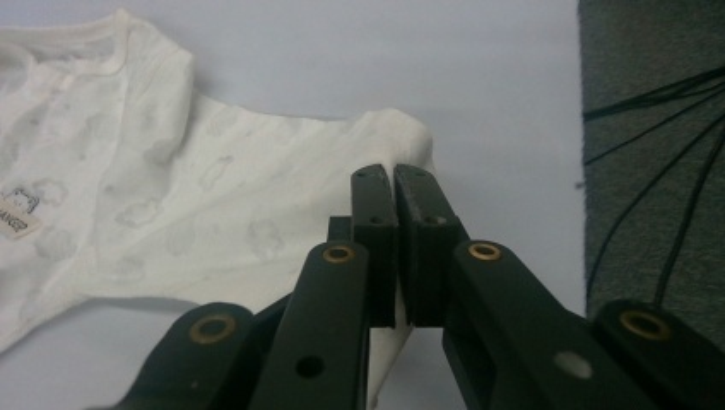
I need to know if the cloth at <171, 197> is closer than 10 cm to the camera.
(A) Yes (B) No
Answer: B
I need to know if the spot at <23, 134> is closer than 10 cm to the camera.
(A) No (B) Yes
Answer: A
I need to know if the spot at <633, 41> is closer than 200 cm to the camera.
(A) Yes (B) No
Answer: A
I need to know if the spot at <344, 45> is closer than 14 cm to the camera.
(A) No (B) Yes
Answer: A
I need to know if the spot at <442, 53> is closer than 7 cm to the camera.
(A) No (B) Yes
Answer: A
